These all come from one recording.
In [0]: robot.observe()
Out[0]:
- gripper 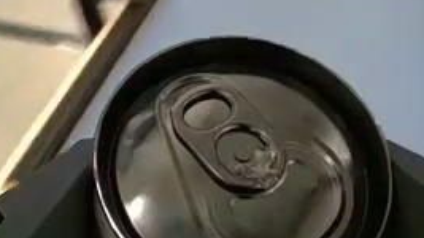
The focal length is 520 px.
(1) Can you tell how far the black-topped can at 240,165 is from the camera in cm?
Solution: 9.3 centimetres
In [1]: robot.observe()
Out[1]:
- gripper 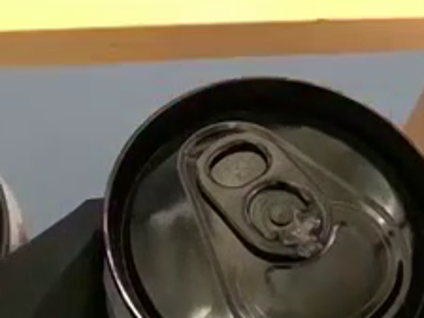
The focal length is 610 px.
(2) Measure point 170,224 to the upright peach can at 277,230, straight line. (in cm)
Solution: 1.6 centimetres
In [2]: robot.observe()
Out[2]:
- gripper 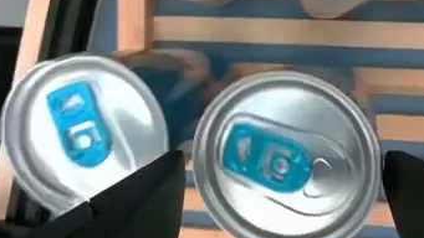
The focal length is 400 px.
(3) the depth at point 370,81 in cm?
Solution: 23.8 centimetres
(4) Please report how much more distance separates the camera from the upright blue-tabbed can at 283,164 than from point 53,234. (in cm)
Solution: 4.8 centimetres
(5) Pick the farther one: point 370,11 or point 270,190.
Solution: point 370,11
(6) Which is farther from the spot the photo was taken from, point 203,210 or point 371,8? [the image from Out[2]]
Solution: point 203,210
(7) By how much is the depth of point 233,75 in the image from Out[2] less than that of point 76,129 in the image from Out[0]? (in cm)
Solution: 26.5 centimetres
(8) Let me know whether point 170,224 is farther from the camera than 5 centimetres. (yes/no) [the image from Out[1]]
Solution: yes
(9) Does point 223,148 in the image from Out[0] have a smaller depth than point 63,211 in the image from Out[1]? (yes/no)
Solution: yes
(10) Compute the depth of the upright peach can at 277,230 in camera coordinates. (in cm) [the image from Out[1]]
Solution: 9.2 centimetres
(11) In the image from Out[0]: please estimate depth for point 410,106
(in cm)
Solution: 48.0 centimetres
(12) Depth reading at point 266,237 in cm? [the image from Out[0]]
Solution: 8.8 centimetres
